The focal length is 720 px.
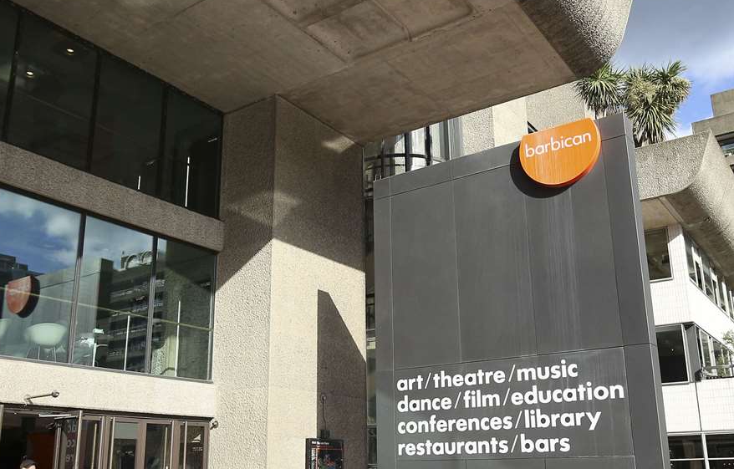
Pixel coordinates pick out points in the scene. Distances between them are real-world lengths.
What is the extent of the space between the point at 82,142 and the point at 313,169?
4.47 metres

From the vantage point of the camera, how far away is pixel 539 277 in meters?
10.2

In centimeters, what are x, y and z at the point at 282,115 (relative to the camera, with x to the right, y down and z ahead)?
(-166, -233, 1448)

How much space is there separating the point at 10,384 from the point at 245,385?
4006 mm

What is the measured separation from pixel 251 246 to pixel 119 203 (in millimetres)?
2509

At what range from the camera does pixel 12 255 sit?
10.9 meters

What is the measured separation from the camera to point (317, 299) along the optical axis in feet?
46.7

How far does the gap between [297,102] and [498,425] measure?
25.5 feet

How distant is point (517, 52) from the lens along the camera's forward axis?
12.8m

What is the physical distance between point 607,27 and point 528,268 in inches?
179

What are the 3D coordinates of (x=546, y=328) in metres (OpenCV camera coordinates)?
(2.49, 1.31, 9.94)

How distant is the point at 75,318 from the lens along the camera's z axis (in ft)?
38.2

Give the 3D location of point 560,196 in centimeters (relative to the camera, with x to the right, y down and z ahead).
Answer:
(274, -53, 1026)

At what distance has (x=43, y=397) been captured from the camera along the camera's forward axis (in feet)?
34.6

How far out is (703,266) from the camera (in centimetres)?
2594

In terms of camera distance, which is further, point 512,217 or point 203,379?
point 203,379

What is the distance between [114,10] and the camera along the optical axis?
12.1 m

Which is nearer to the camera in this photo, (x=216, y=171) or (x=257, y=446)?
(x=257, y=446)

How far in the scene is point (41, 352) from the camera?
10.9 metres

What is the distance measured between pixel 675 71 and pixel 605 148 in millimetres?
20623
